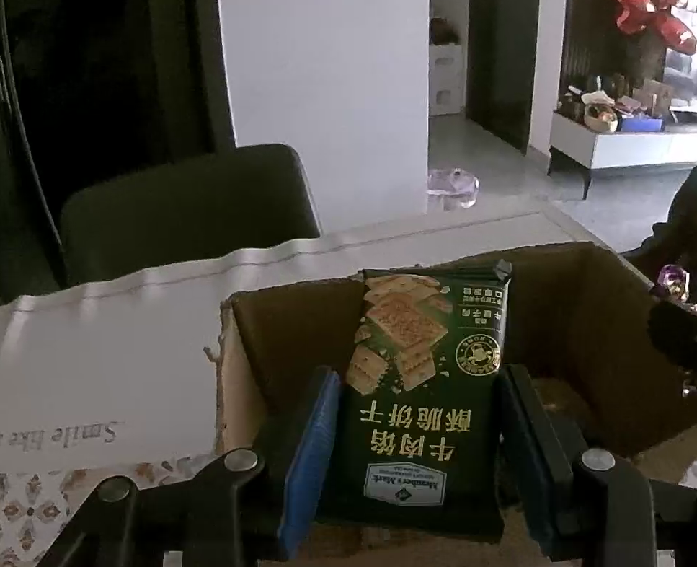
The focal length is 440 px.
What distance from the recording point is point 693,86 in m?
2.08

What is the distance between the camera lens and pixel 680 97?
209.8 cm

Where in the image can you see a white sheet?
(27, 374)

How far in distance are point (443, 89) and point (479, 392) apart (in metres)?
3.49

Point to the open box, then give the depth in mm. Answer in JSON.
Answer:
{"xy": [575, 323], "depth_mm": 283}

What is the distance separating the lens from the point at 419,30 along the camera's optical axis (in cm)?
112.4

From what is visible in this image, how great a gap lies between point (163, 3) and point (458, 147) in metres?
2.15

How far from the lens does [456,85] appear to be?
10.364 ft

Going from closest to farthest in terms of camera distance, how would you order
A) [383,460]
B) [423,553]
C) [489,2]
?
[383,460] < [423,553] < [489,2]

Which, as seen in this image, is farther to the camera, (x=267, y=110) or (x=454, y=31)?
(x=454, y=31)

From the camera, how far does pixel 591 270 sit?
0.25 m

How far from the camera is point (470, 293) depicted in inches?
5.26

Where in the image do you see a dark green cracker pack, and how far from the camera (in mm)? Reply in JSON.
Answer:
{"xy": [416, 402], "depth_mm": 115}

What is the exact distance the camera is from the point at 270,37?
1054mm

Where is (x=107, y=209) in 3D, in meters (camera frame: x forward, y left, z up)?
(0.536, 0.332, 0.095)

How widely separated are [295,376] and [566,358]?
0.647ft

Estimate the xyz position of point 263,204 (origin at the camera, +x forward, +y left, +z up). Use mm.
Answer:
(580, 115, 104)

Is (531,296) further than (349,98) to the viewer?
No

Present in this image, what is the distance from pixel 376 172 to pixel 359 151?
0.10m

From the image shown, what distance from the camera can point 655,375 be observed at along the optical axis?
20.6cm
